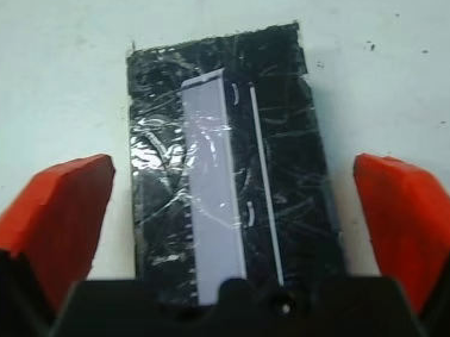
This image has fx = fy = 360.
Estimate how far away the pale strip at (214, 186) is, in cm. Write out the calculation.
Physical span: about 1.3 cm
Edge pixels: (190, 189), (235, 185)
Span in pixels = sqrt((235 - 190)^2 + (189 - 185)^2) = 45 px
Depth = focal length * physical span / span in pixels = 360 * 1.3 / 45 = 10.4 cm
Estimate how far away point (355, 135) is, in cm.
12.6
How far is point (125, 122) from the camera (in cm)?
13.9
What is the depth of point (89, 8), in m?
0.157
